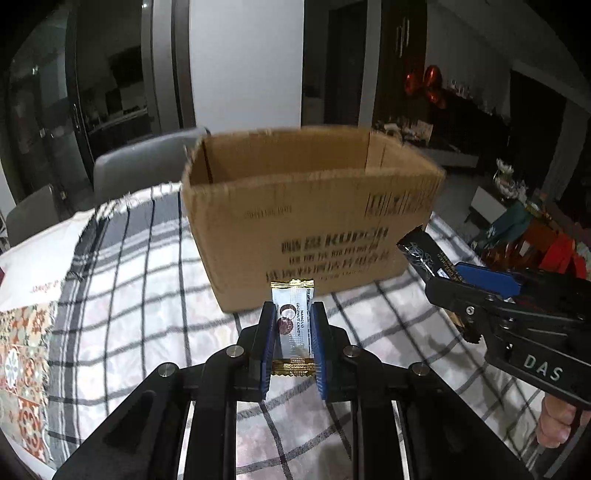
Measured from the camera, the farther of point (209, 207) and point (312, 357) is point (209, 207).
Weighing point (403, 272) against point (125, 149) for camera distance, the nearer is point (403, 272).
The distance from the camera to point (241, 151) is 0.256 m.
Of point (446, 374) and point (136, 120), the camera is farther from point (136, 120).
